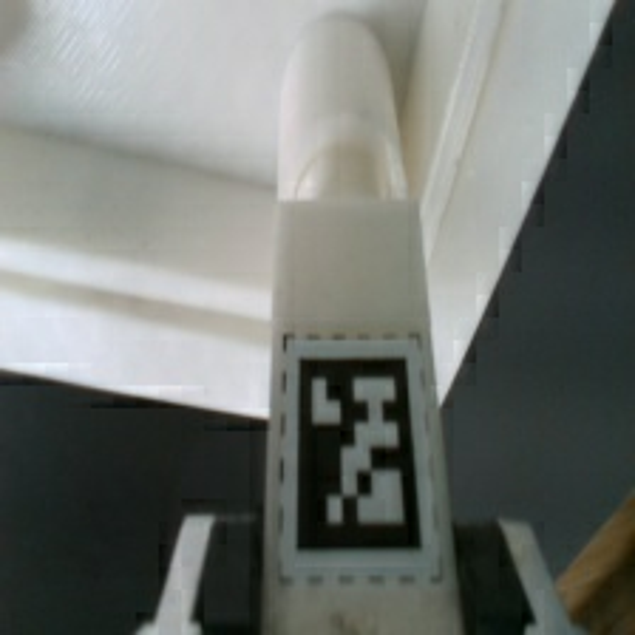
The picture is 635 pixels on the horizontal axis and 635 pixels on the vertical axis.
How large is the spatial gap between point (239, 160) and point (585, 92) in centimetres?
10.5

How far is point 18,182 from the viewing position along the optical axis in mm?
120

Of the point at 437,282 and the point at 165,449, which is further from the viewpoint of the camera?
the point at 165,449

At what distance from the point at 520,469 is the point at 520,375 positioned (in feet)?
0.148

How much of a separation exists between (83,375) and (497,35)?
12.4 cm

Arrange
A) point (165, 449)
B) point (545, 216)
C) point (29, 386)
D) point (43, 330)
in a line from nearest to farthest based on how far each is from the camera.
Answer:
point (43, 330)
point (545, 216)
point (29, 386)
point (165, 449)

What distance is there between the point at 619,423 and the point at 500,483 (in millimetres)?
55

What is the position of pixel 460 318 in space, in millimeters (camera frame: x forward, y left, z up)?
(134, -41, -1)

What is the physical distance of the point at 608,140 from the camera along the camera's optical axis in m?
0.143

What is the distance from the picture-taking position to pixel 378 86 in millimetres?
116

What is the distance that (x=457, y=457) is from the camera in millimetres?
217

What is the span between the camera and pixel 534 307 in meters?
0.174

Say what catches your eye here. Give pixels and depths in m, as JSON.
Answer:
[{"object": "leg", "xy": [338, 100], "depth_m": 0.097}]

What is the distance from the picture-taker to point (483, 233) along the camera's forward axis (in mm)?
119

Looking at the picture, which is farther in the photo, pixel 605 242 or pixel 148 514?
pixel 148 514

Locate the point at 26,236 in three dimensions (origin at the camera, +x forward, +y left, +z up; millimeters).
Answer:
(114, 75, 11)

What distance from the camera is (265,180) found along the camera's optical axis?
141 mm

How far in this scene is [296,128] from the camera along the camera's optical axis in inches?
4.08
